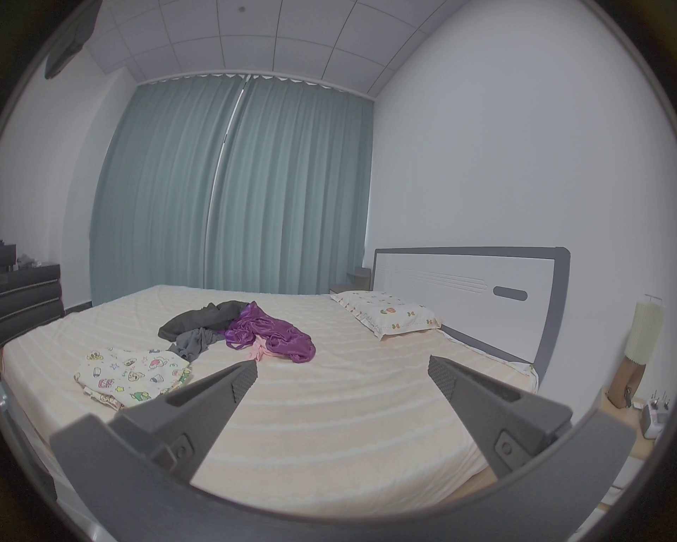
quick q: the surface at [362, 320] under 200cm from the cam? Yes
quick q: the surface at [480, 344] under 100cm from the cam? Yes
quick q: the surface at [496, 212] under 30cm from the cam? No
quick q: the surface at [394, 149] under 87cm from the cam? No
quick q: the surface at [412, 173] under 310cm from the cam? Yes
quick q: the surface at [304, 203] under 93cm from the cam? No
